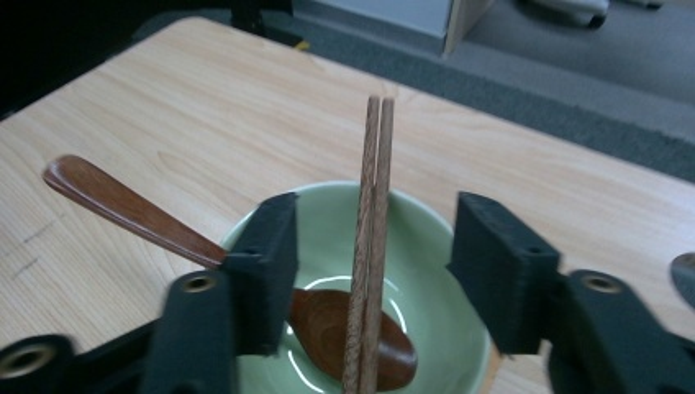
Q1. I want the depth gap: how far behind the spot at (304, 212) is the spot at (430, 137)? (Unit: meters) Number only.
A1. 0.110

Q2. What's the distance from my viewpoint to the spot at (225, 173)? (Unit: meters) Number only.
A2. 0.281

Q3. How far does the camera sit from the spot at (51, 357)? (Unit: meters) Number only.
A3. 0.053

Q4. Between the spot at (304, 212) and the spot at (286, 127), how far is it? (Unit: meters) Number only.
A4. 0.144

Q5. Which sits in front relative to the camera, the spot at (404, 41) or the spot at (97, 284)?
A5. spot at (97, 284)

